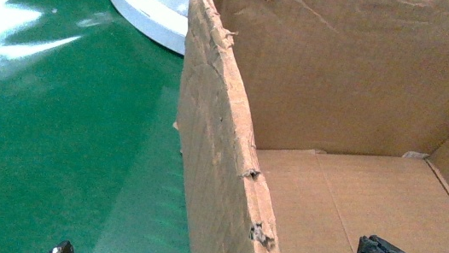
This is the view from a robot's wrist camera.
Prompt: How far am I from the box, measured at the fingertips, in m? Answer in JSON.
Response: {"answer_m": 0.283}

